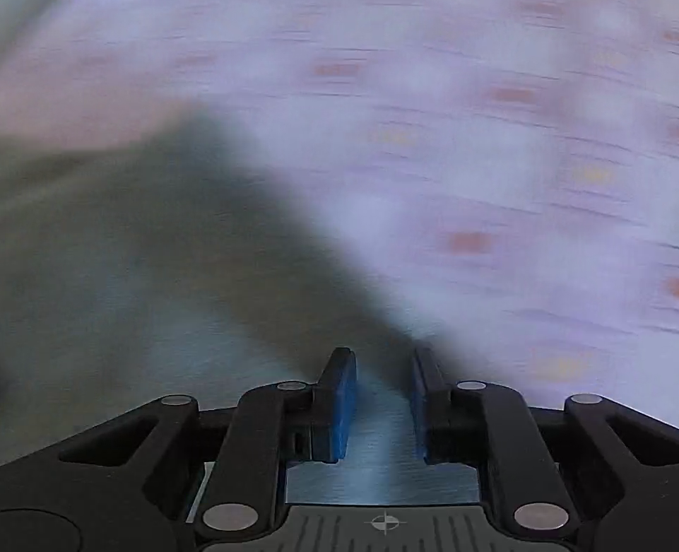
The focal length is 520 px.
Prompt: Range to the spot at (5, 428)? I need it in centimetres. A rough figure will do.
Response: ~16 centimetres

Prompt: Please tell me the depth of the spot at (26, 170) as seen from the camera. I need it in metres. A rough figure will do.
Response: ~0.24 metres

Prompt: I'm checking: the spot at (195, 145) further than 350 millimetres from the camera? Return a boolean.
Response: False

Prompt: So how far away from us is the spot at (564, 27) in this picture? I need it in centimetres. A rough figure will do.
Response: ~25 centimetres

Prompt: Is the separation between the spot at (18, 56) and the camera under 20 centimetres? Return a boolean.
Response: False

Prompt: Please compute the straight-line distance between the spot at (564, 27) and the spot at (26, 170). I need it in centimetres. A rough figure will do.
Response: ~30 centimetres

